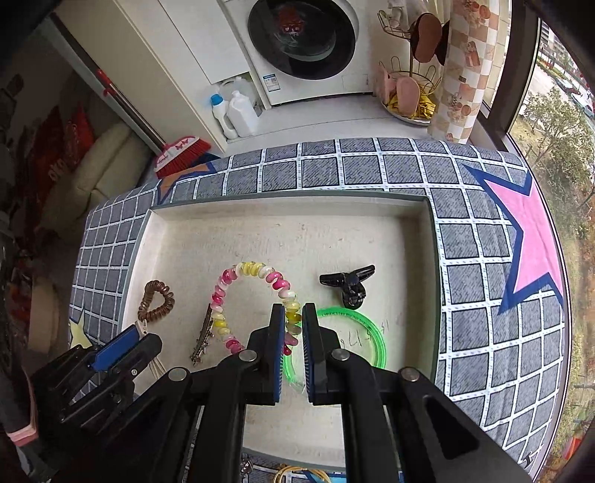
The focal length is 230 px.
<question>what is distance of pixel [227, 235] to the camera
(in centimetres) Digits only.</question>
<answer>22.4</answer>
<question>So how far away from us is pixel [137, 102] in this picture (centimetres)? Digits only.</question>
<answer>64.8</answer>
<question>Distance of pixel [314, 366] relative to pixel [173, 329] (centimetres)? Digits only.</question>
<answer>18.9</answer>
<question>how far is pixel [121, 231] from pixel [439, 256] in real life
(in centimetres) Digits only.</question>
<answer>40.6</answer>
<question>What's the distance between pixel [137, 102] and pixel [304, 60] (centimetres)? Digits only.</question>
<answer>75.9</answer>
